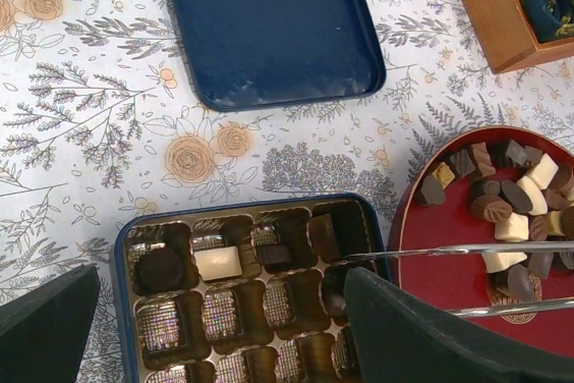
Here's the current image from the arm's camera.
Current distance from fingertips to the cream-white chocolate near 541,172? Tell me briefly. 42.6 cm from the fingertips.
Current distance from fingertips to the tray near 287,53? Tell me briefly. 29.1 cm from the fingertips.
